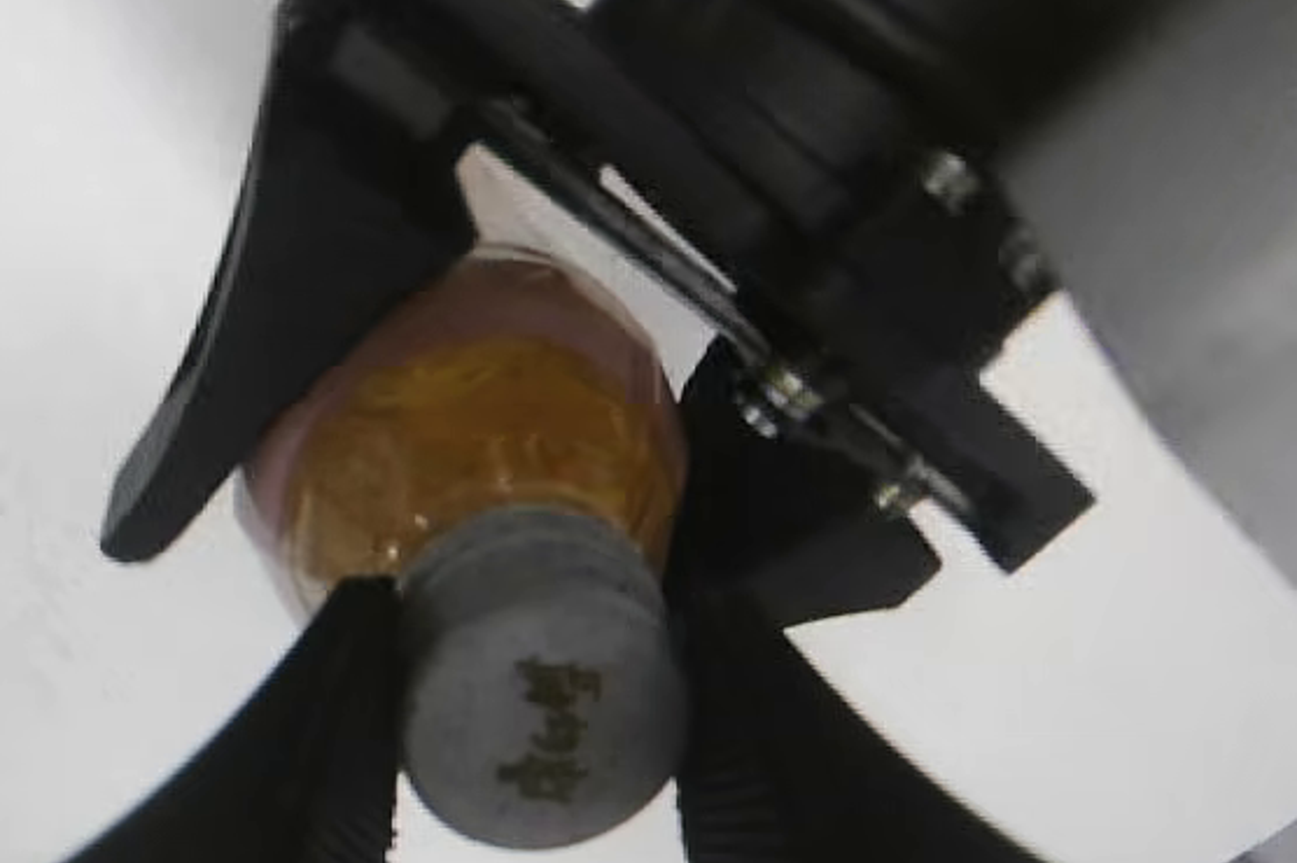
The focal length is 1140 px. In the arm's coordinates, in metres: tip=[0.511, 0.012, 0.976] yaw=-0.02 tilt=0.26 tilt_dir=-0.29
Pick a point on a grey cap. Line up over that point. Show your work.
Grey cap: pixel (544, 710)
Spot straight below the gripper: (545, 675)
Gap right in the picture ≈ -0.005 m
Gap up in the picture ≈ 0.010 m, after correcting for the viewing angle (in raw pixels, the point is below the landing spot)
Picture right, in the arm's axes = (cos(yaw), sin(yaw)) = (cos(-0.02), sin(-0.02)) = (1.000, -0.020)
Picture up, in the arm's axes = (-sin(yaw), cos(yaw)) = (0.020, 1.000)
Move = gap right × picture right + gap up × picture up = -0.005 × (1.000, -0.020) + 0.010 × (0.020, 1.000) = (-0.005, 0.010) m
Goal = tip + move = (0.511, 0.012) + (-0.005, 0.010) = (0.506, 0.022) m
Distance to move = √((-0.005)² + 0.010²) = 0.011 m
Lined up already (within 0.02 m)? 0.011 < 0.02, so yes
